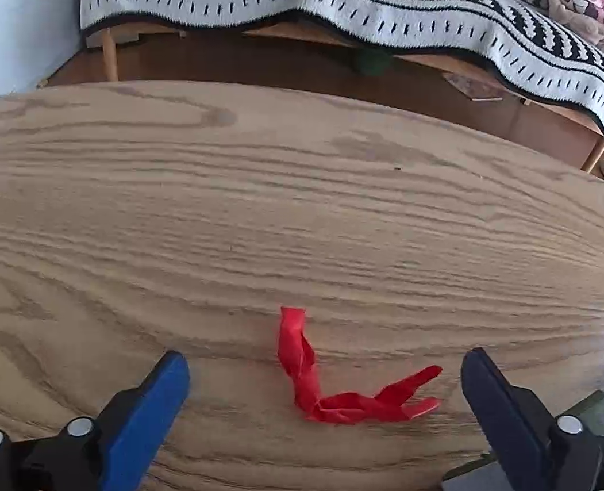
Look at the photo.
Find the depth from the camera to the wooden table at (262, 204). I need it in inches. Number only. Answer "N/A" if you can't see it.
7
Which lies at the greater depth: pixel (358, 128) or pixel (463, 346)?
pixel (358, 128)
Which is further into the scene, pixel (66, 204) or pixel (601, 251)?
pixel (601, 251)
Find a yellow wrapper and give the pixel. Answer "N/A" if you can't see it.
N/A
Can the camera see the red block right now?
No
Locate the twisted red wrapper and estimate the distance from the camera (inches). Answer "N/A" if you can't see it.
(341, 408), 4 in
